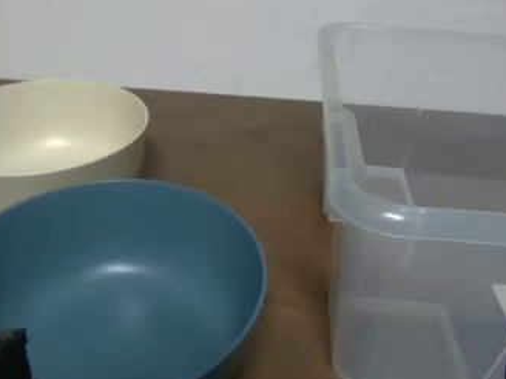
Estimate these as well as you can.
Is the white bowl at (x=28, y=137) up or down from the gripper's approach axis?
down
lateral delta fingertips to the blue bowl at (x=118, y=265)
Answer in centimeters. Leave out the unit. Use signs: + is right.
-9.4
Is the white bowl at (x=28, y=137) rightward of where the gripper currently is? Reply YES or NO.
NO
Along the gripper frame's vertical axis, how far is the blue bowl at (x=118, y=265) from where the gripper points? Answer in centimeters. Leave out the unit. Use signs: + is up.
-13.1
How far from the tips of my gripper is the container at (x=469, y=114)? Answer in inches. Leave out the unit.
14.9
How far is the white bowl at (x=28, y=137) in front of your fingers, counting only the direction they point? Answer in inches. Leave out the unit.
13.9
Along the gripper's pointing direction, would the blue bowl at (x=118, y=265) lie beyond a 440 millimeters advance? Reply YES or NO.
NO
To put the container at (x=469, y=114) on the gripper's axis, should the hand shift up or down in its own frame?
down
